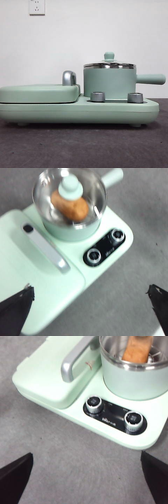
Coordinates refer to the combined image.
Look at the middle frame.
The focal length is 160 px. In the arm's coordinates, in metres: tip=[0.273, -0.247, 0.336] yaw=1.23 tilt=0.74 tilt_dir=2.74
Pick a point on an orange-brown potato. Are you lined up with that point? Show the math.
Orange-brown potato: pixel (71, 207)
Spot straight below the gripper: (86, 308)
Gap right in the picture ≈ -0.035 m
Gap up in the picture ≈ 0.197 m
Picture right, in the arm's axes = (cos(yaw), sin(yaw)) = (cos(1.23), sin(1.23)) = (0.334, 0.942)
Picture up, in the arm's axes = (-sin(yaw), cos(yaw)) = (-0.942, 0.334)
Move = gap right × picture right + gap up × picture up = -0.035 × (0.334, 0.942) + 0.197 × (-0.942, 0.334) = (-0.197, 0.033) m
Goal = tip + move = (0.273, -0.247) + (-0.197, 0.033) = (0.076, -0.214) m
Distance to move = √((-0.197)² + 0.033²) = 0.200 m
Lined up (within 0.02 m)? 0.200 ≥ 0.02, so no
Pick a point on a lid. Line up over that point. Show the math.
Lid: pixel (47, 185)
Spot straight below the gripper: (86, 308)
Gap right in the picture ≈ -0.088 m
Gap up in the picture ≈ 0.245 m
Picture right, in the arm's axes = (cos(yaw), sin(yaw)) = (cos(1.23), sin(1.23)) = (0.334, 0.942)
Picture up, in the arm's axes = (-sin(yaw), cos(yaw)) = (-0.942, 0.334)
Move = gap right × picture right + gap up × picture up = -0.088 × (0.334, 0.942) + 0.245 × (-0.942, 0.334) = (-0.260, -0.001) m
Goal = tip + move = (0.273, -0.247) + (-0.260, -0.001) = (0.013, -0.248) m
Distance to move = √((-0.260)² + (-0.001)²) = 0.260 m
Lined up to begin with (within 0.02 m)? 0.260 ≥ 0.02, so no
